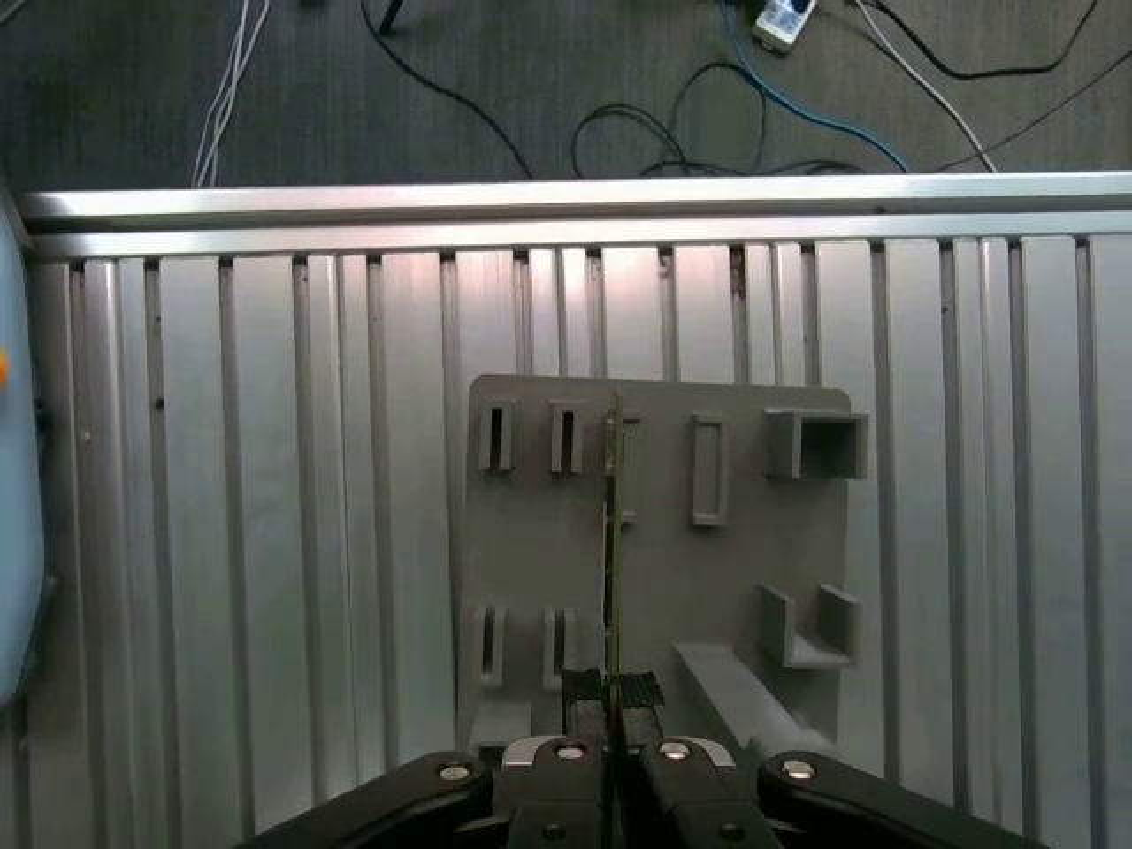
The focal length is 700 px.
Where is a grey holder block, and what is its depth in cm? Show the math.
Pixel: (832, 650)
Endpoints: (759, 626), (856, 626)
Span in pixels = 856 − 759 = 97 px
Physical span ≈ 4.8 cm
Depth = focal length × physical span / span in pixels = 700 × 4.8 / 97 = 34.6 cm
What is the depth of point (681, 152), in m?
1.23
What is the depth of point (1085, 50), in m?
1.27
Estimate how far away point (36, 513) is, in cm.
33.9
